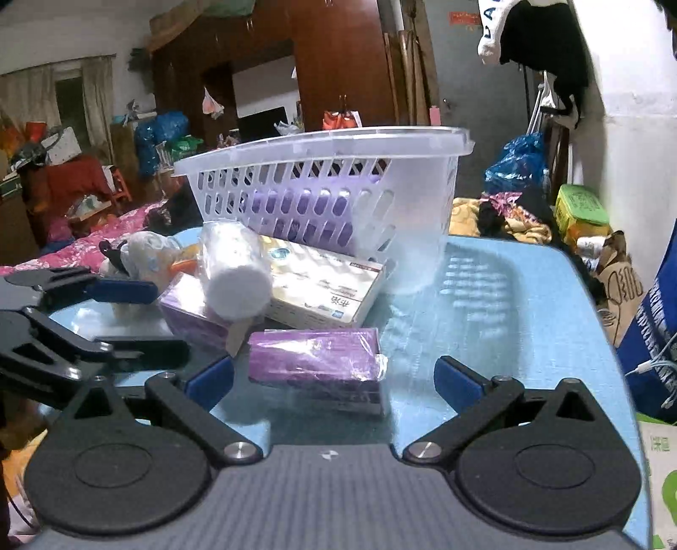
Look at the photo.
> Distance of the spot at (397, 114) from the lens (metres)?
I'd estimate 2.18 m.
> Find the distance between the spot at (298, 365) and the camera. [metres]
The spot at (298, 365) sits about 0.12 m away.
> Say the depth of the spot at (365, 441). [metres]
Maybe 0.15 m.
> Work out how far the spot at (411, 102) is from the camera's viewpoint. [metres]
Around 2.28 m.
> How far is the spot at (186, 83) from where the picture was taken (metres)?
I'd estimate 2.58 m.
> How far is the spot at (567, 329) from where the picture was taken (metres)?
I'd say 0.19 m.
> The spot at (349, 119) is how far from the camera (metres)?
That's 2.23 m.
